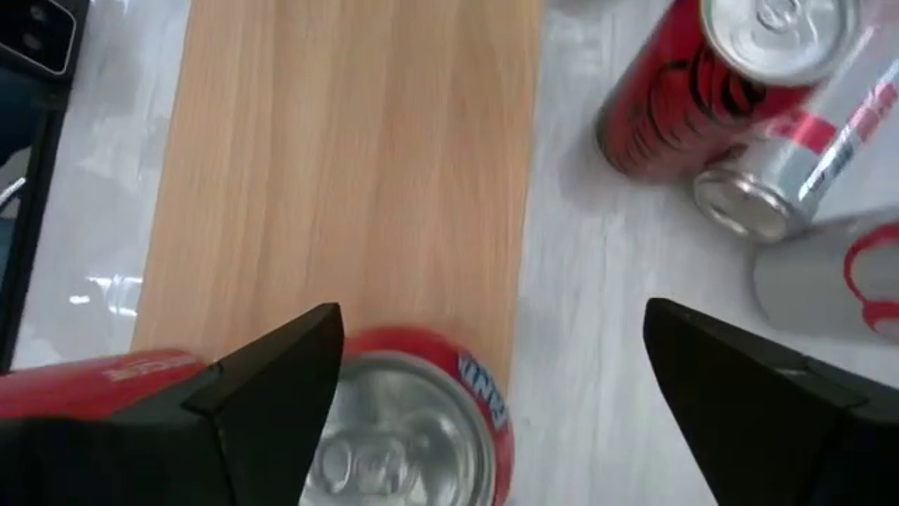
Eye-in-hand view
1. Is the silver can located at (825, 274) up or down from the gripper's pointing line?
Move down.
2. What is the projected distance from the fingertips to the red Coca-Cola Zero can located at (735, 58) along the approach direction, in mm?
Approx. 77 mm.
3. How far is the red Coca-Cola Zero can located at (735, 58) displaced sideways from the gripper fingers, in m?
That's 0.090 m to the right.
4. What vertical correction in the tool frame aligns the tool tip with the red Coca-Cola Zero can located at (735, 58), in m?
Shift 0.063 m up.
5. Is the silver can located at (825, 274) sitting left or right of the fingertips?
Right, that's it.
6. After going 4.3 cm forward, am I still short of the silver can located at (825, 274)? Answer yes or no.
Yes.
